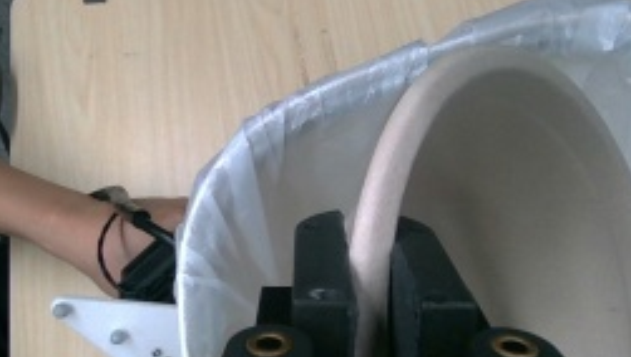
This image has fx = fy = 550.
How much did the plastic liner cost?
The photo can't show what the liner cost.
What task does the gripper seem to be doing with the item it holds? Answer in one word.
Discarding
For this photo, is the point at (23, 56) or the point at (592, 247) closer to the camera?
The point at (592, 247).
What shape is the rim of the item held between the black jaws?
Its rim is curved and rounded.
Can you measure the point at (204, 300) to the beige paper bowl near (536, 242)?
0.111 m.
What's the depth of the beige paper bowl near (536, 242) in this frame?
0.184 m.
